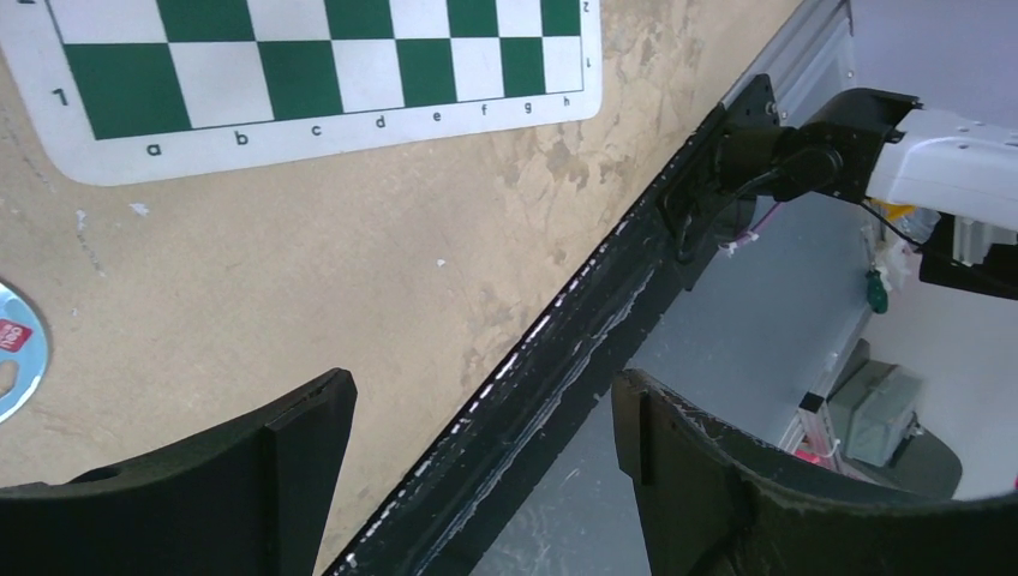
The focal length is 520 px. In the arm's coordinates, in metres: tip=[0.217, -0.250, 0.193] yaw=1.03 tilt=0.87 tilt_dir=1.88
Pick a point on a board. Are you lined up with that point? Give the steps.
Board: at (174, 89)
Spot straight below the gripper: (299, 280)
Offset right in the image ~ -0.050 m
Offset up in the image ~ 0.096 m
Image right, in the arm's axes = (cos(yaw), sin(yaw)) = (cos(1.03), sin(1.03)) = (0.515, 0.857)
Image up, in the arm's axes = (-sin(yaw), cos(yaw)) = (-0.857, 0.515)
Move = offset right * image right + offset up * image up = -0.050 * (0.515, 0.857) + 0.096 * (-0.857, 0.515) = (-0.108, 0.007) m
Target = tip + move = (0.217, -0.250) + (-0.108, 0.007) = (0.109, -0.243) m
Distance to move = sqrt((-0.108)**2 + 0.007**2) = 0.108 m
Lined up (within 0.02 m)? 0.108 >= 0.02, so no
